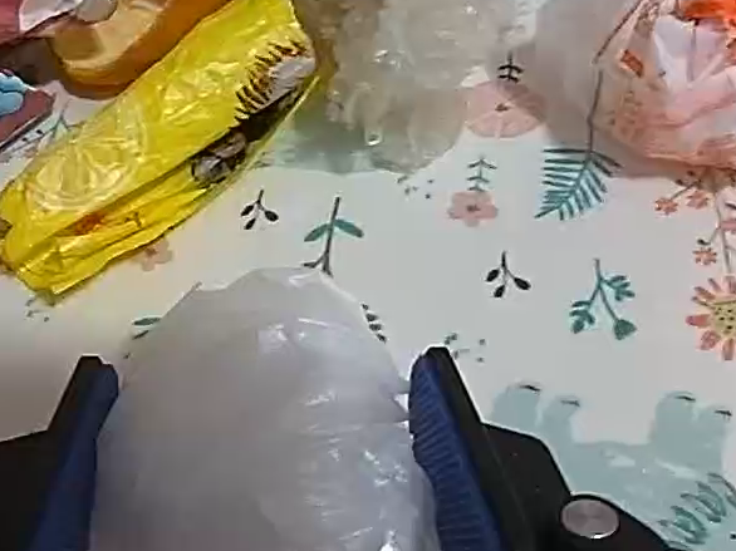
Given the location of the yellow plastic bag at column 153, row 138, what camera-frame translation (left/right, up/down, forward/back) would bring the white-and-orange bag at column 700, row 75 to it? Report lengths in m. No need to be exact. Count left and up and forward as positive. [0.12, -0.01, 0.03]
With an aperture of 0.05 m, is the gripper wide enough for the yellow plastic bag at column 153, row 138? yes
